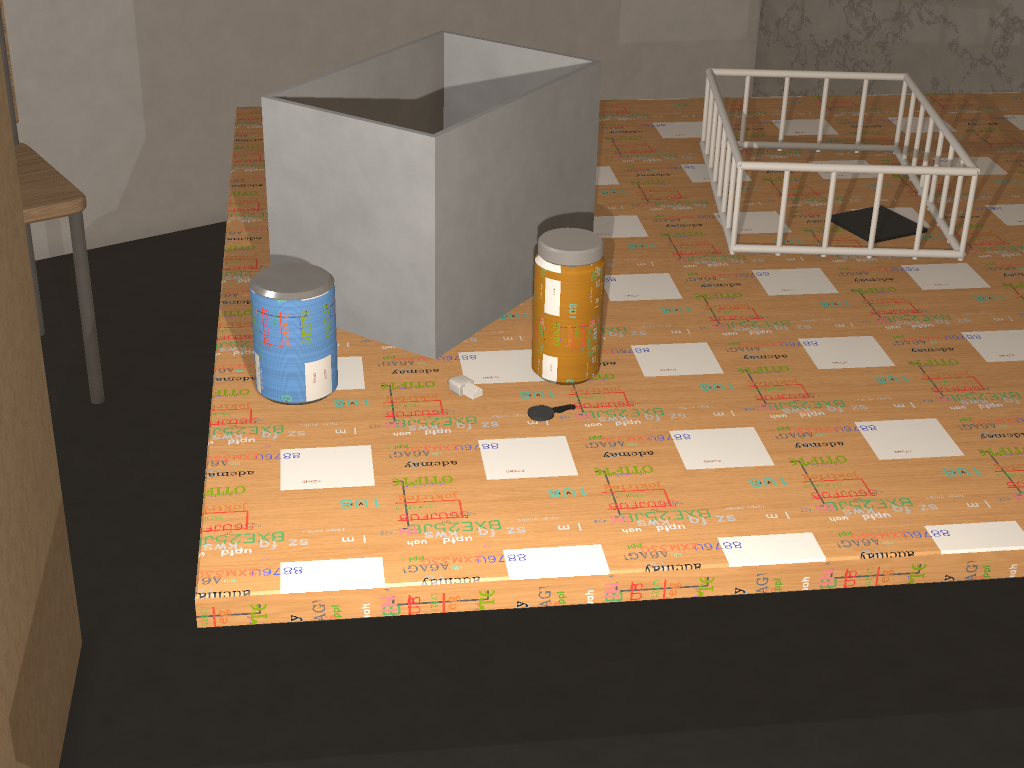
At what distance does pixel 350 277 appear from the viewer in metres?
1.464

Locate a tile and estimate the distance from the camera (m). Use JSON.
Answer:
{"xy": [886, 224], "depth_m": 1.766}

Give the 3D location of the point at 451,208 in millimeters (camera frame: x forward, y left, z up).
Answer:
(1397, 56, 161)

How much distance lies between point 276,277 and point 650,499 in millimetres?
385

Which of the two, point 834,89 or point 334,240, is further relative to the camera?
point 834,89

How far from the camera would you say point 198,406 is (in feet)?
10.591

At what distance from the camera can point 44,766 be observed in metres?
2.137

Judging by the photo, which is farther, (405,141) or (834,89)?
(834,89)

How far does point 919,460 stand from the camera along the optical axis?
51.11 inches

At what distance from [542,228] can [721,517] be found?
456 millimetres

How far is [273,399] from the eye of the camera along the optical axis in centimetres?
135.7

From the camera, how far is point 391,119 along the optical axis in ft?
5.295

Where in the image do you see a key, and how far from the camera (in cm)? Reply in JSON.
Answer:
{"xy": [547, 411], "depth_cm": 135.3}

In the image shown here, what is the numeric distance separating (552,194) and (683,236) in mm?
235

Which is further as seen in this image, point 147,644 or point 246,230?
point 147,644

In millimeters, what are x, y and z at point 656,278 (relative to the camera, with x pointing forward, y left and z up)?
(1625, -154, 113)

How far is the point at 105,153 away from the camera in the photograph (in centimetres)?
387.7

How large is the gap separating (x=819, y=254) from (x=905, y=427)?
0.383 metres

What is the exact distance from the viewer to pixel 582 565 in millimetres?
1149
